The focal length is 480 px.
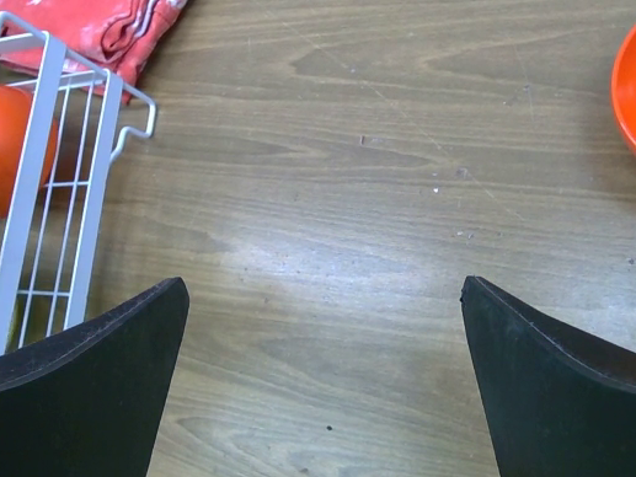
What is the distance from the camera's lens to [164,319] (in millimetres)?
133

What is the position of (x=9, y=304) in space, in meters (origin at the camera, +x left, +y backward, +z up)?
(0.190, -0.305, -0.040)

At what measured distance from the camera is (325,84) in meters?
0.362

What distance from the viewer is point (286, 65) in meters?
0.379

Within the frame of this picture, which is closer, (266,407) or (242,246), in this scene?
(266,407)

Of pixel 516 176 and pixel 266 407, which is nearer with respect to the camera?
pixel 516 176

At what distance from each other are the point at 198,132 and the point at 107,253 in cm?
12.7

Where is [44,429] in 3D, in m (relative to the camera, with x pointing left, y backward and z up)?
(0.045, -0.082, -0.032)

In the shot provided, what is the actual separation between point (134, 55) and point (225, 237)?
0.175 m

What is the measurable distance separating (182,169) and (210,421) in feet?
0.641

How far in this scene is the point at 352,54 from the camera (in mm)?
358

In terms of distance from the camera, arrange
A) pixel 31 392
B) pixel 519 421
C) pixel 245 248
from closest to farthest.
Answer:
pixel 31 392
pixel 519 421
pixel 245 248

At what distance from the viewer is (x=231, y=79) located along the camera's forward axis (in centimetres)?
39.6

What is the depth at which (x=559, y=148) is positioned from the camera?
29.0 centimetres

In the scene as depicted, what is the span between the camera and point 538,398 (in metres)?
0.091

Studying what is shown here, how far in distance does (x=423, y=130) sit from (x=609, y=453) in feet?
0.922

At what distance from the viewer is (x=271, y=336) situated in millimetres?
340

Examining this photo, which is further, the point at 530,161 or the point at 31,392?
the point at 530,161

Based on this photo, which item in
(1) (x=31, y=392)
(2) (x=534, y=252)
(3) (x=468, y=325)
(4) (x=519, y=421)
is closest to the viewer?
(1) (x=31, y=392)

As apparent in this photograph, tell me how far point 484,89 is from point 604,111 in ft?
0.246

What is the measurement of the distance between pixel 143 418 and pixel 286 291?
0.223m

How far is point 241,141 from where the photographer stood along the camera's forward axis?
381 mm

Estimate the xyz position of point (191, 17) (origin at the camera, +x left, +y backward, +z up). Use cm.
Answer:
(11.2, -42.7, 19.6)
